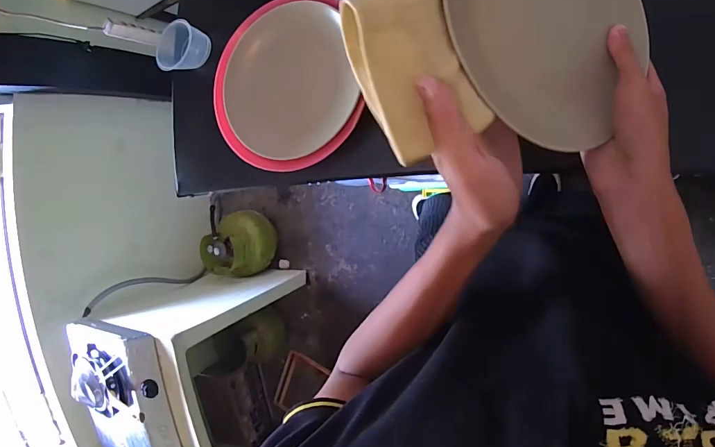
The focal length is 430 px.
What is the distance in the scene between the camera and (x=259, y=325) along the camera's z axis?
5.885 feet

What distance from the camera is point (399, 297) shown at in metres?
0.37

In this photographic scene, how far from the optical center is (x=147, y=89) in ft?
5.20

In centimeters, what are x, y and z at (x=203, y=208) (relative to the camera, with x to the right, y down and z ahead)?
(-61.0, -6.7, 160.5)

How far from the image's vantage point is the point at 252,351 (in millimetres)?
1640

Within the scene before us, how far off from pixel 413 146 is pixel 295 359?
5.932ft

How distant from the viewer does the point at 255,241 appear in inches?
66.37

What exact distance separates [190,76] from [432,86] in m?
0.52

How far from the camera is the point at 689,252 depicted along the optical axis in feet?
0.82

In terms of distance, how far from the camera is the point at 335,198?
1688 millimetres

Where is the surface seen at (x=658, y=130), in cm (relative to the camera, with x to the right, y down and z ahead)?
(20.7, -7.2, 24.2)

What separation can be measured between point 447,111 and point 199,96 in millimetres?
497

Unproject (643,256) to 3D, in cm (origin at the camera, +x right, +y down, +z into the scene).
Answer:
(21.2, 2.2, 26.7)

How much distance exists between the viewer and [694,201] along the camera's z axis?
1.13 m

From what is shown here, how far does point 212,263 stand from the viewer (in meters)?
1.67
